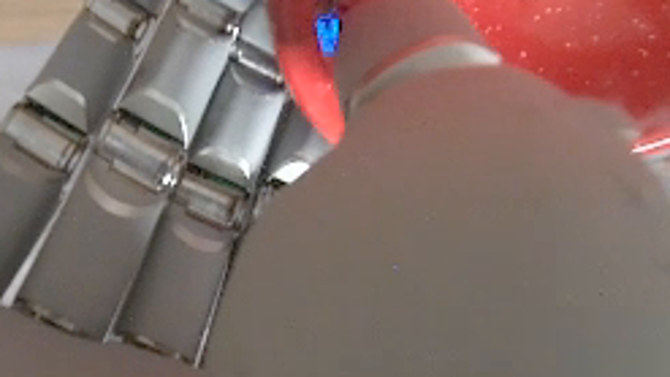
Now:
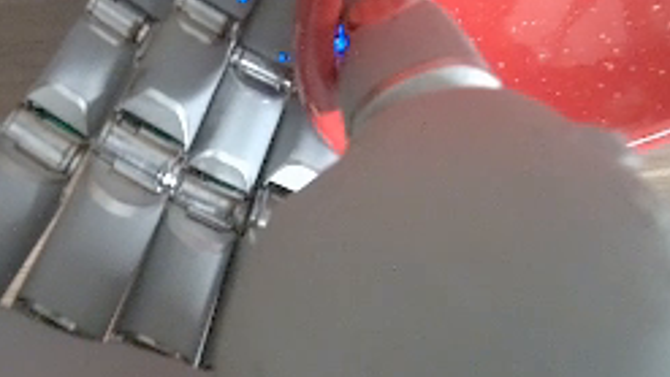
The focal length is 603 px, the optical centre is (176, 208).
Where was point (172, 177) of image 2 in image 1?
moved
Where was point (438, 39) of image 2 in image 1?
moved
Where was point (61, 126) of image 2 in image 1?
moved
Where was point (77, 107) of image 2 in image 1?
moved
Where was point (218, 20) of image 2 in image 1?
moved
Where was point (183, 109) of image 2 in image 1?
moved
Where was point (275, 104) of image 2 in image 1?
moved
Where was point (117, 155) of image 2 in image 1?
moved
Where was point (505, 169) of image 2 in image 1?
moved
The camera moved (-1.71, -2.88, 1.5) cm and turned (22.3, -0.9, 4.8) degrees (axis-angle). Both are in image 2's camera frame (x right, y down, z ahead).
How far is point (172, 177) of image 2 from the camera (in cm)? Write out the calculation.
Match in image 1: it moved, so can't triangulate
Estimated depth ≈ 11.1 cm
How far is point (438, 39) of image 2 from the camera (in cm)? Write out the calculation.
Match in image 1: it moved, so can't triangulate
Estimated depth ≈ 8.6 cm
